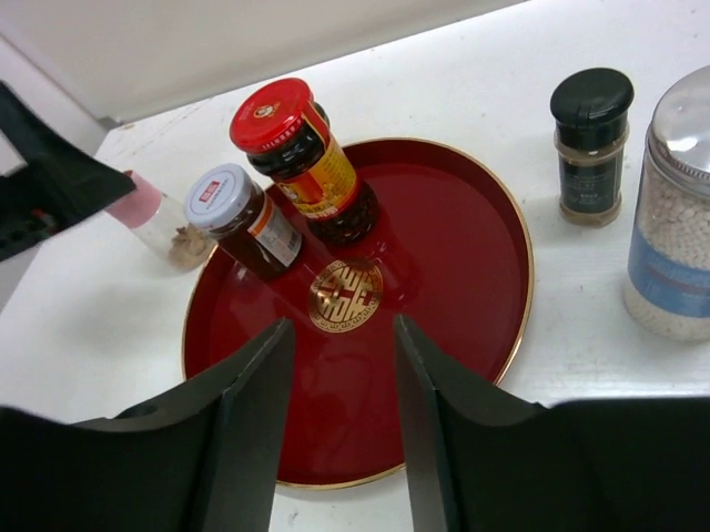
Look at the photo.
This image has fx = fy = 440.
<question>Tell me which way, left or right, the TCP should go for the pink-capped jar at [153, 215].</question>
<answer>Left, that's it.</answer>
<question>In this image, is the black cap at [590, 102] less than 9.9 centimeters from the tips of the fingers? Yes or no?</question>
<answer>no</answer>
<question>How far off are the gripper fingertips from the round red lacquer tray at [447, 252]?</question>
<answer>I'd put it at 0.212 meters.</answer>
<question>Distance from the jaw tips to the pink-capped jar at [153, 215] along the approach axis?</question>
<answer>0.230 meters in the pointing direction.</answer>
